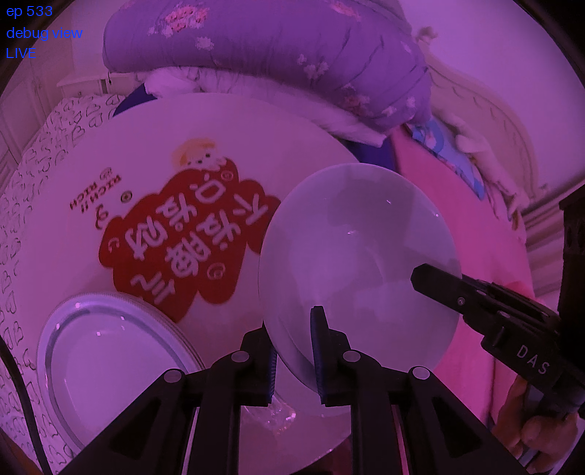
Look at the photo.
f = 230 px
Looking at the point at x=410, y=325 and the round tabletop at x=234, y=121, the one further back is the round tabletop at x=234, y=121.
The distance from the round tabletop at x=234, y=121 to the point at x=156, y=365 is 38.5 centimetres.
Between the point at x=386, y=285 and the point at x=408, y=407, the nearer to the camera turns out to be the point at x=408, y=407.
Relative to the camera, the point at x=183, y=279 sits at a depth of 24.4 centimetres.
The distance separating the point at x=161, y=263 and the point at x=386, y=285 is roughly 23.7 centimetres.
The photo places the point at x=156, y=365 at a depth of 19.5 centimetres.
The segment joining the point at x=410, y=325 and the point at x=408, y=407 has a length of 11.0 centimetres.
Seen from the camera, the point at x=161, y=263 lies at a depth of 24.1 centimetres.
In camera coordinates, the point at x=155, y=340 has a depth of 19.9 centimetres.
